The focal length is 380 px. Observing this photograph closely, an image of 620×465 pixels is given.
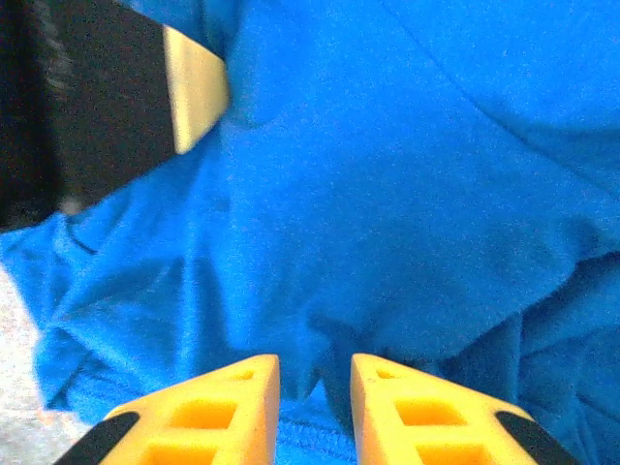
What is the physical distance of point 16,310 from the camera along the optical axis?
221 mm

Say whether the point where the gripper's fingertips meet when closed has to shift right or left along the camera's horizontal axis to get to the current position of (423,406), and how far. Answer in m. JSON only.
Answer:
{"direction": "right", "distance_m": 0.020}

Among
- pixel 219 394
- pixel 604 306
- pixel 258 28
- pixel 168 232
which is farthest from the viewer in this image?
pixel 168 232

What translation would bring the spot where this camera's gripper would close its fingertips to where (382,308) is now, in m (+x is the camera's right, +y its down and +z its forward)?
(0.020, -0.012, 0.019)

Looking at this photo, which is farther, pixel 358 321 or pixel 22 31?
pixel 358 321

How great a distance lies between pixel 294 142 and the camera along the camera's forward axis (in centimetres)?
11.6

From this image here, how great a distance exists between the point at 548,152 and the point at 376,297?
6.0cm

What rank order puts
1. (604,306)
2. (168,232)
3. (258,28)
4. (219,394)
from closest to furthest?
(219,394) < (604,306) < (258,28) < (168,232)

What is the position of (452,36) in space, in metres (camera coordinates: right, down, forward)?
(0.037, -0.052, 0.101)

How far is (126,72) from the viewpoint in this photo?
9.3cm

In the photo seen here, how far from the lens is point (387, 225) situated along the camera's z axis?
112mm

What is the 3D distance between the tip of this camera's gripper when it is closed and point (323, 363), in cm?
2.3

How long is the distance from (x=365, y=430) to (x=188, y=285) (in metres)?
0.080

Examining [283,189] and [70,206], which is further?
[283,189]

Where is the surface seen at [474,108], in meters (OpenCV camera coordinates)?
(0.044, -0.033, 0.102)

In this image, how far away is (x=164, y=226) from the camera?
136 millimetres

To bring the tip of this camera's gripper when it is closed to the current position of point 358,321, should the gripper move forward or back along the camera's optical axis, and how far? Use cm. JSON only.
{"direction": "forward", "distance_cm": 2.1}

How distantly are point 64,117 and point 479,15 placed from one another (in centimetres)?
10.5

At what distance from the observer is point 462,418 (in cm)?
6.3

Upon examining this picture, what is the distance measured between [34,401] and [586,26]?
293mm

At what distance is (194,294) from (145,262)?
0.026 meters

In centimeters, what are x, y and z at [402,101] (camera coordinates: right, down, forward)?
(2.5, -3.6, 10.7)

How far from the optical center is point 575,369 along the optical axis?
0.099 meters

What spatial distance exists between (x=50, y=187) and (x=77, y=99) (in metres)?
0.024

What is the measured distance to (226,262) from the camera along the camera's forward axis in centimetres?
12.6

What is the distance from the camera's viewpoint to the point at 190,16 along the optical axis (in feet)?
0.418
